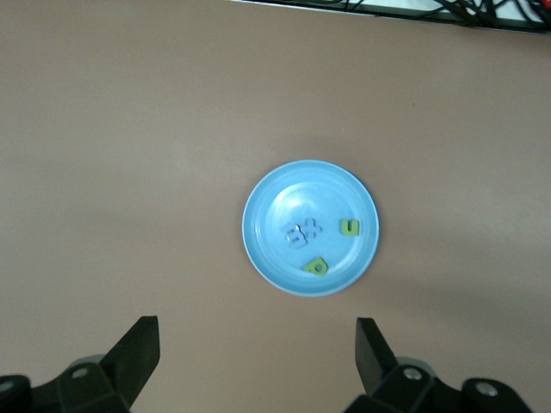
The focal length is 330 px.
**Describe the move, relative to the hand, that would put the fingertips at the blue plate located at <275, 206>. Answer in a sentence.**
In gripper coordinates, the offset from the fingertips to the blue plate located at <275, 206> is 0.006 m to the right, 0.036 m up and 0.353 m forward.

